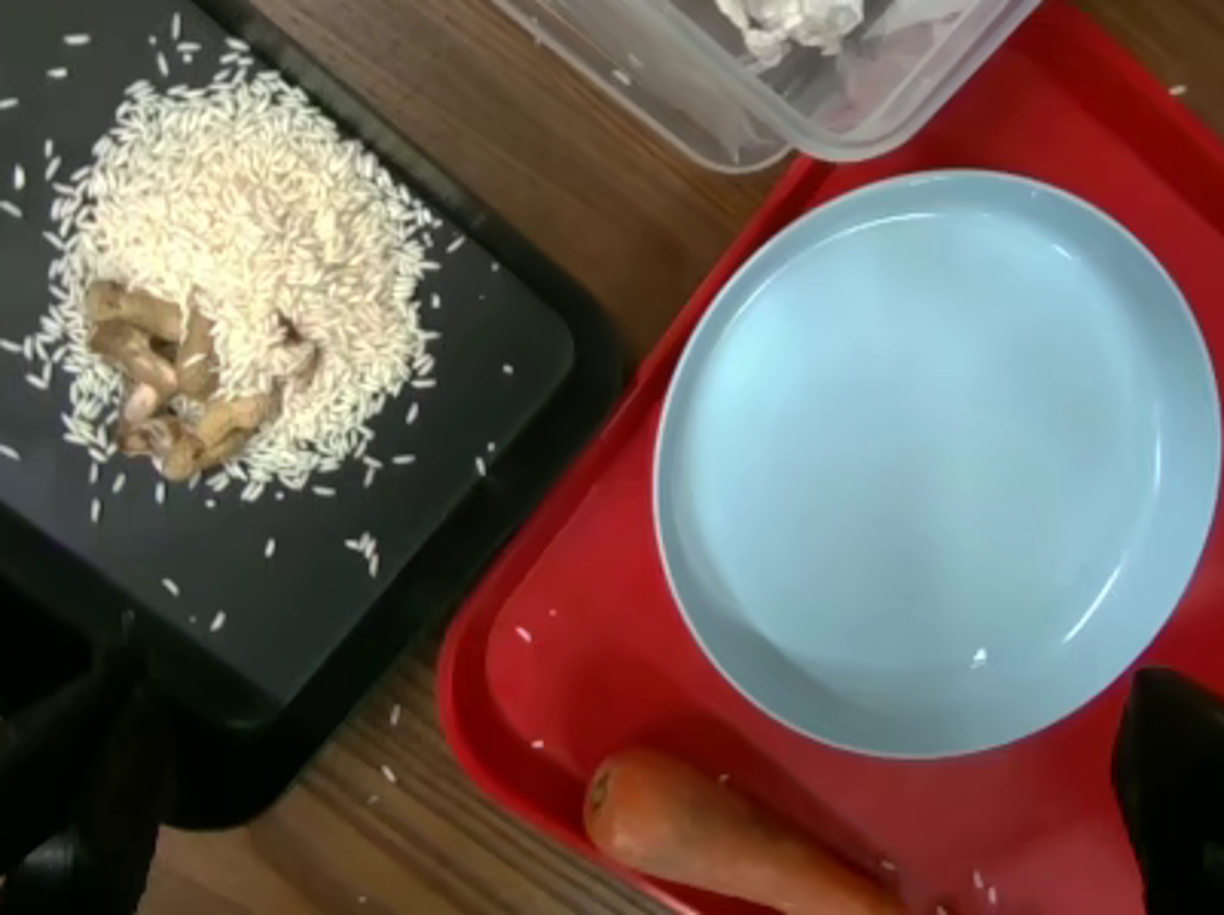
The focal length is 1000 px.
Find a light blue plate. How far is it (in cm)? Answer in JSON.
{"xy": [938, 452], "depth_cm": 32.5}
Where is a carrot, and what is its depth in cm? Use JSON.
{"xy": [715, 834], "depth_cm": 30.0}
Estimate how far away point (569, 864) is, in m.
0.33
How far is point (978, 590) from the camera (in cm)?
33.3
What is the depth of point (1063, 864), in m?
0.35
